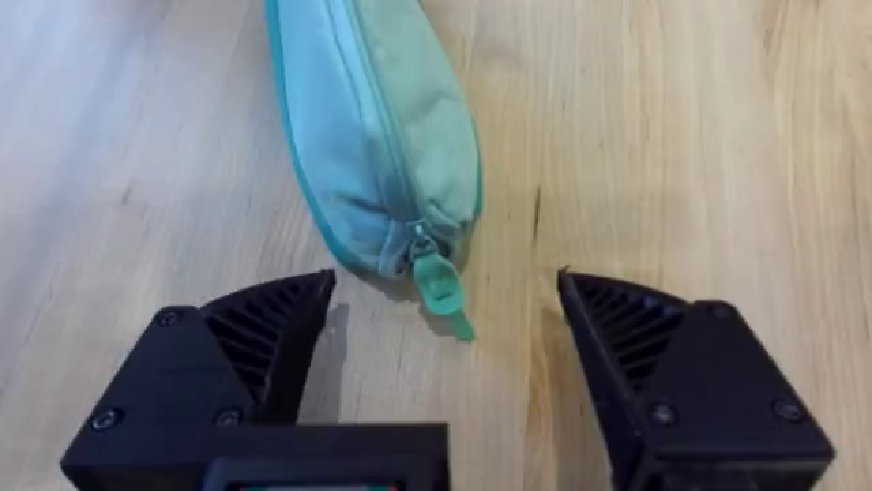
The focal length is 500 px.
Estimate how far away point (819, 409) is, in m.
0.24
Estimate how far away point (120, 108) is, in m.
0.27
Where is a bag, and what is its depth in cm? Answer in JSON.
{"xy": [379, 128], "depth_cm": 17.7}
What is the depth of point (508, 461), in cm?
22.1
